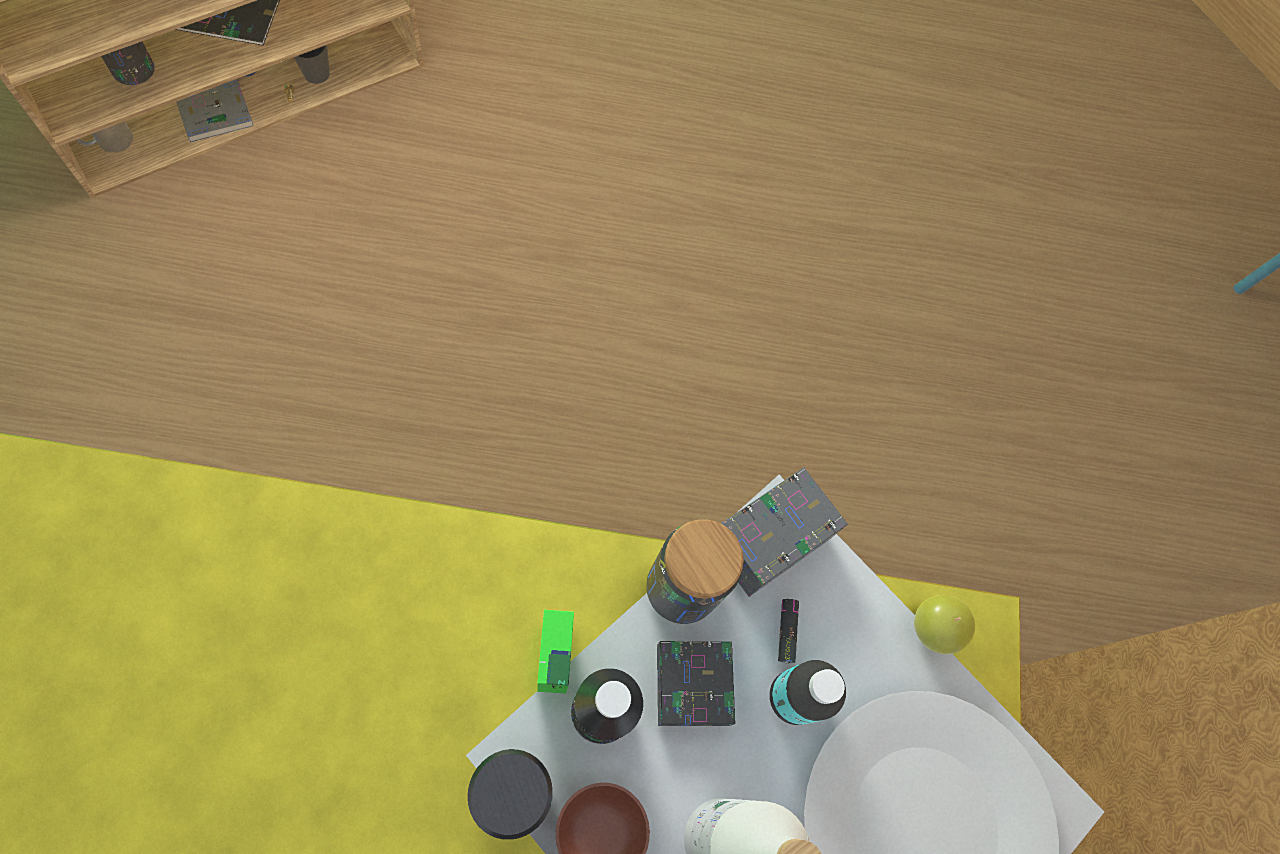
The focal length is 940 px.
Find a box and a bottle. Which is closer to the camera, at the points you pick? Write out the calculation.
Box: pixel (695, 683), depth ≈ 94.6 cm
Bottle: pixel (607, 706), depth ≈ 80.4 cm
Depths: 80.4 < 94.6
Closer to the camera: bottle
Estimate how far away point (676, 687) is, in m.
0.943
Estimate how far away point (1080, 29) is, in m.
2.631
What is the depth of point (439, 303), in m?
2.123
